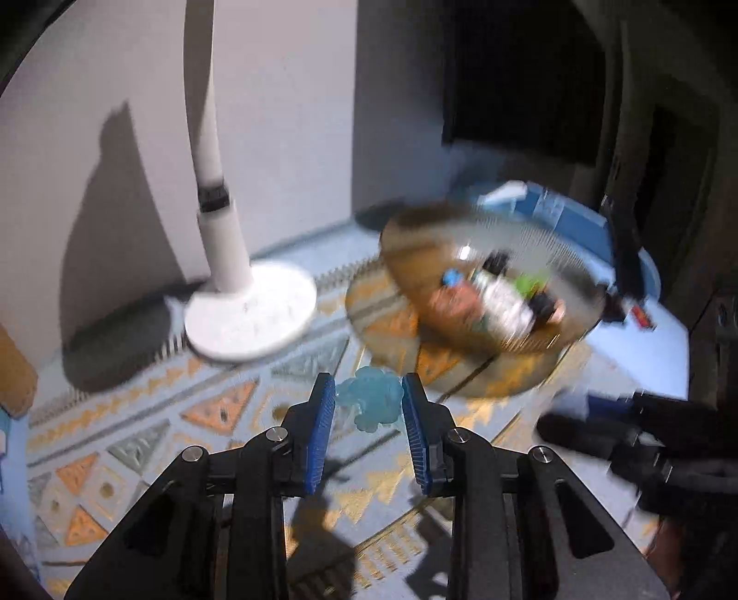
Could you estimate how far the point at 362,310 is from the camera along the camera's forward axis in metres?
0.32

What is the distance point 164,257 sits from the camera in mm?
294

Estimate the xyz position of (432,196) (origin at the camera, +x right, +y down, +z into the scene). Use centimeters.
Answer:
(13.3, -22.0, 51.9)

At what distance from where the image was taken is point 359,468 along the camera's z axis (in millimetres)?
185

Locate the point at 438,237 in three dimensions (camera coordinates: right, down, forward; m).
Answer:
(0.105, -0.102, 0.389)

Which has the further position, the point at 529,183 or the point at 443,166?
the point at 529,183

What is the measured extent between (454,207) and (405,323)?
0.658 feet

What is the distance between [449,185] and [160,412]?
60.1cm

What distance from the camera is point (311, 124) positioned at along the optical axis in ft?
1.01

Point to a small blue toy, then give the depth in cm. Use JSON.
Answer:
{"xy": [369, 400], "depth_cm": 12.6}

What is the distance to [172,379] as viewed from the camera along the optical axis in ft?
0.76

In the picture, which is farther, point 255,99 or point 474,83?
point 474,83

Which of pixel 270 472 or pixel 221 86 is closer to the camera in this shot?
pixel 270 472

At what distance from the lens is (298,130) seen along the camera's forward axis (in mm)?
306

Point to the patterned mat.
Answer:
[138, 444]

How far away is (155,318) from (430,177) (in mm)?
507

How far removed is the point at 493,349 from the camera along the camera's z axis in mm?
214

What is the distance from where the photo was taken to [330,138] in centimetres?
33.7

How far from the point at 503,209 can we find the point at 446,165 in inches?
6.23
